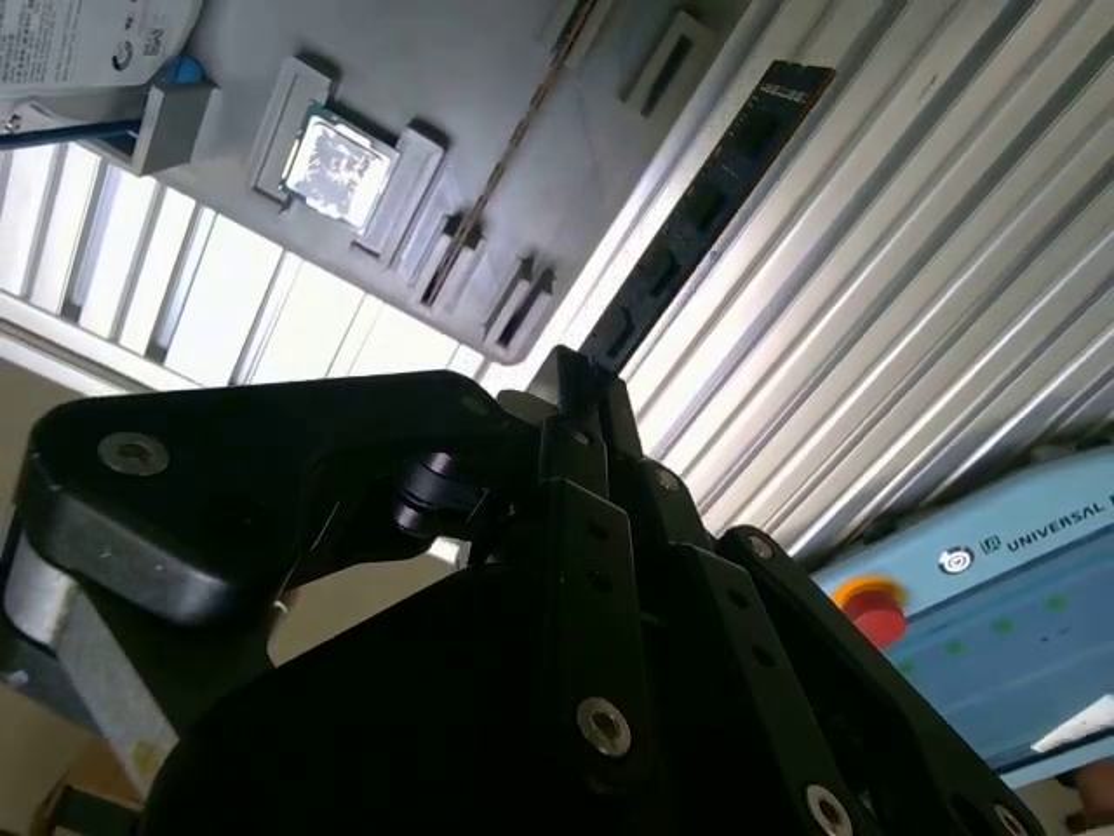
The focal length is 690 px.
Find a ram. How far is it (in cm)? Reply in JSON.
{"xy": [695, 225], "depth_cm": 13.4}
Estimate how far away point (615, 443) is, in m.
0.126
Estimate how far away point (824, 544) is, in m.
0.378
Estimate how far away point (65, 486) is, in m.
0.065
